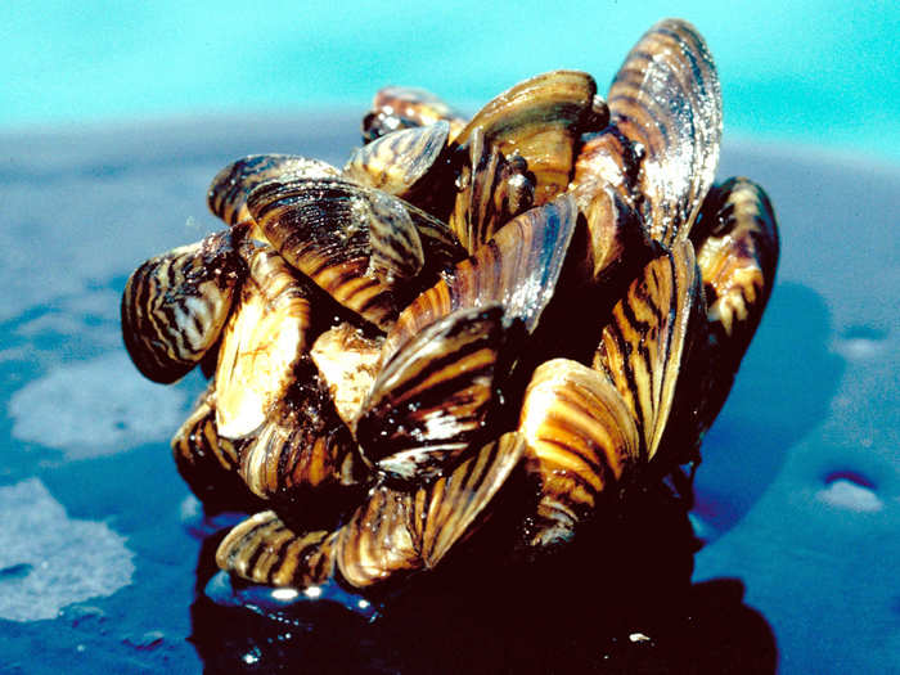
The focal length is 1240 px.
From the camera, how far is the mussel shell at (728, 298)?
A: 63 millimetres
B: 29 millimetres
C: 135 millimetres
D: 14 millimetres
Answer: C
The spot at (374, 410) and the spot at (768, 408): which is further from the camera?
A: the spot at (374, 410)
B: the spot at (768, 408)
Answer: B
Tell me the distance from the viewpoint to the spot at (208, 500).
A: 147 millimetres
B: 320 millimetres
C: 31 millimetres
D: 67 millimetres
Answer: A
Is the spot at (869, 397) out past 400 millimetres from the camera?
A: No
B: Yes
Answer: A
